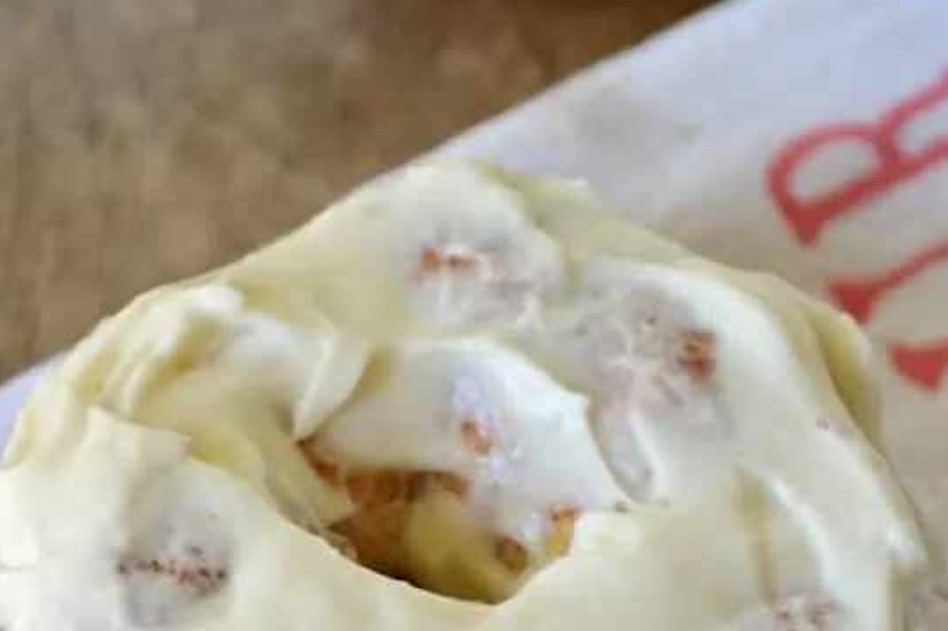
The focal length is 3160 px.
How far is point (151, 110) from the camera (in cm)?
35.9
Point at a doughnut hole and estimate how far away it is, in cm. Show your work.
Pixel: (435, 529)
Endpoints: (300, 447), (559, 557)
Size in the image = √((559 − 300)² + (557 − 447)²) = 281 px
Actual size ≈ 2.5 cm
Depth = focal length × actual size ÷ size in the image = 3160 × 2.5 ÷ 281 = 28.1 cm
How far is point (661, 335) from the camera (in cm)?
27.8
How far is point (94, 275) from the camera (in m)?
0.344
